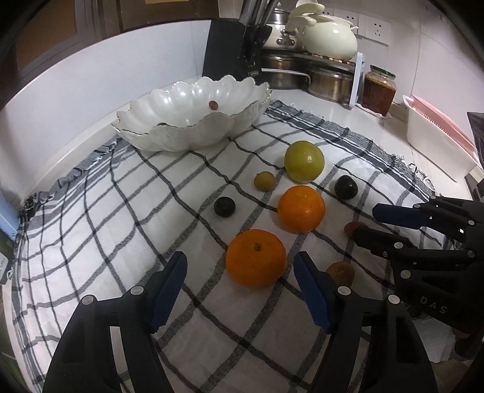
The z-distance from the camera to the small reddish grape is 35.0 centimetres.
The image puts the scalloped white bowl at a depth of 19.9 centimetres.
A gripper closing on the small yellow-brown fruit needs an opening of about 2.4 centimetres.
